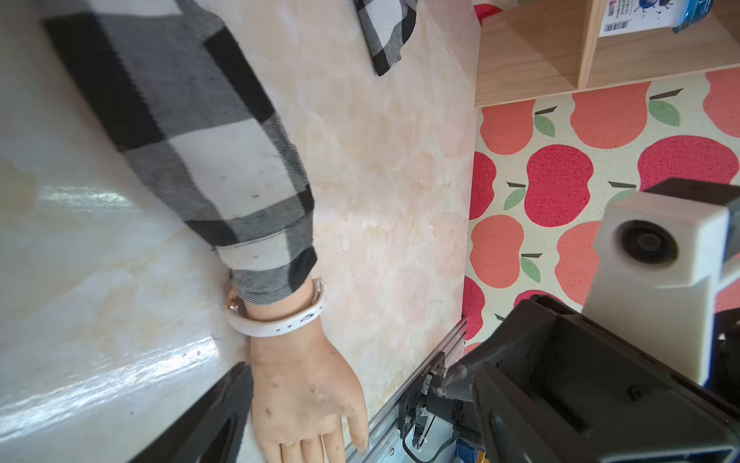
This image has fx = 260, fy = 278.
### How far must the arm move sideways so the gripper is aligned with the plaid cuff at 158,66? Answer in a sentence.
The arm's lateral step to align the jaws with the plaid cuff at 158,66 is 83 millimetres left.

### How far above or below the gripper's pointing line does the plaid cuff at 158,66 sit in the in-hand camera? Answer in a sentence.
To bring the jaws onto the plaid cuff at 158,66 vertically in the wrist view, the gripper should travel 95 millimetres up.

